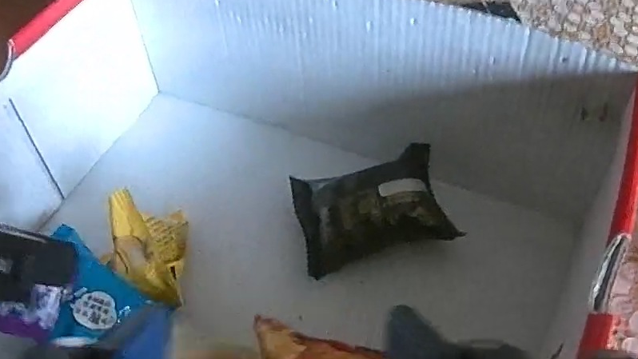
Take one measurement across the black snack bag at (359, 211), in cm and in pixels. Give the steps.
Actual size ≈ 6.5 cm
Opposite edges: (301, 229), (433, 190)
Size in pixels = sqrt((433 - 301)^2 + (229 - 190)^2) = 138 px
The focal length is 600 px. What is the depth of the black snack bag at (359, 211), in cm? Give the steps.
Distance = focal length * actual size / size in pixels = 600 * 6.5 / 138 = 28.3 cm
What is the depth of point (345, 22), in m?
0.27
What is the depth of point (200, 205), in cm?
32.1
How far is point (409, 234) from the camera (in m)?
0.27
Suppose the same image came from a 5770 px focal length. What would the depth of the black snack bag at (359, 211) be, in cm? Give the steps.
Distance = focal length * actual size / size in pixels = 5770 * 6.5 / 138 = 271.8 cm
